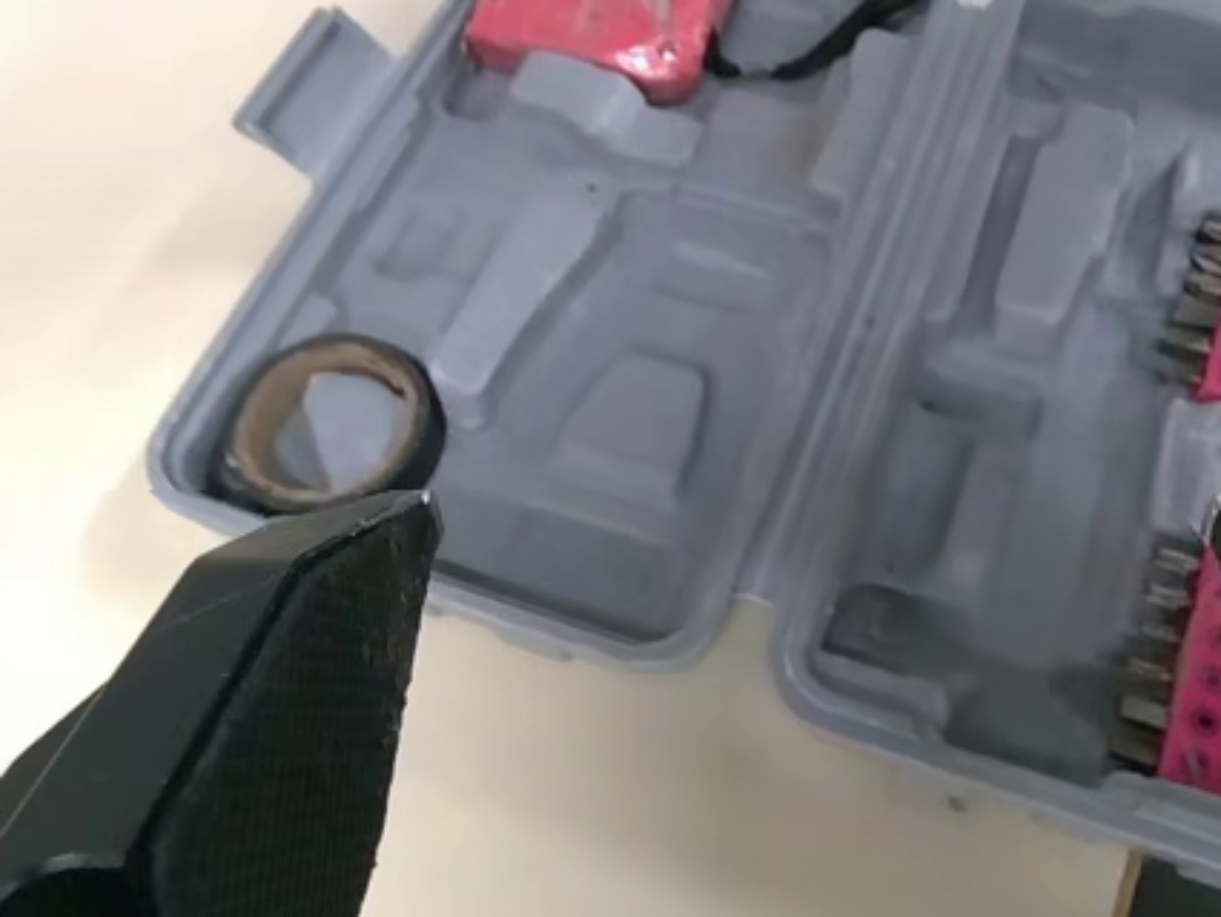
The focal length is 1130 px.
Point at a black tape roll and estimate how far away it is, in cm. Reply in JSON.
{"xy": [253, 479], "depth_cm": 22.5}
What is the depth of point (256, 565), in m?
0.075
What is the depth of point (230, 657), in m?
0.066
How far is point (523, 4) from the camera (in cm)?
27.8
